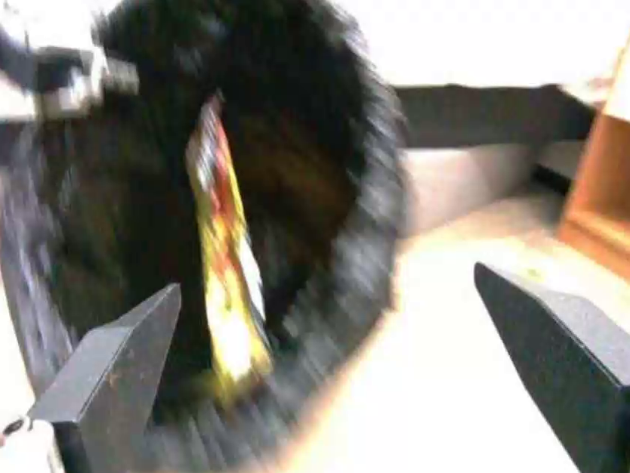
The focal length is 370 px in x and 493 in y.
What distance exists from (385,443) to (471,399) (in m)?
0.176

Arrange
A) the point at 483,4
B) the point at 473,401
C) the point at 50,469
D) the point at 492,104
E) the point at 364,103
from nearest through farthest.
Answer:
the point at 50,469
the point at 364,103
the point at 473,401
the point at 483,4
the point at 492,104

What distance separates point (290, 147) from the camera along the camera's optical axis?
1.169 feet

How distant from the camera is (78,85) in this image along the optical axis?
26.5 cm

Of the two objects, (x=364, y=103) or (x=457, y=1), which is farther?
(x=457, y=1)

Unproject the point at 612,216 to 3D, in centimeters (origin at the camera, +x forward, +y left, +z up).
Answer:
(105.3, -81.2, 4.1)

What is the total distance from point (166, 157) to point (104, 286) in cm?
10.7

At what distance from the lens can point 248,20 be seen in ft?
0.987

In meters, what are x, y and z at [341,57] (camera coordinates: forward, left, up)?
(0.245, -0.017, 0.088)

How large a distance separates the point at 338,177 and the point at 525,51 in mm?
704

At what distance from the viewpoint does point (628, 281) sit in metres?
0.949

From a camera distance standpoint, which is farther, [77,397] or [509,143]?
[509,143]

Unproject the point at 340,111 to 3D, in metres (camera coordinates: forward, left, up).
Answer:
(0.279, -0.018, 0.069)

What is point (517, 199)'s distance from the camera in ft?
4.218

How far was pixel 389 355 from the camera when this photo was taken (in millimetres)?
649

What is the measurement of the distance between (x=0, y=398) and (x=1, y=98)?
300 millimetres

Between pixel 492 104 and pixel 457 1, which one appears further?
pixel 492 104

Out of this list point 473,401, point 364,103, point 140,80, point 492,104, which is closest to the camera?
point 364,103

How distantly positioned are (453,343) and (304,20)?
0.569m

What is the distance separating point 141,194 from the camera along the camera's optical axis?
34.8 centimetres

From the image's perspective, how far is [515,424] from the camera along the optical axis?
1.888ft

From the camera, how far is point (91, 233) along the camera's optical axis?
12.01 inches

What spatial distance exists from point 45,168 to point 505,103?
943 mm
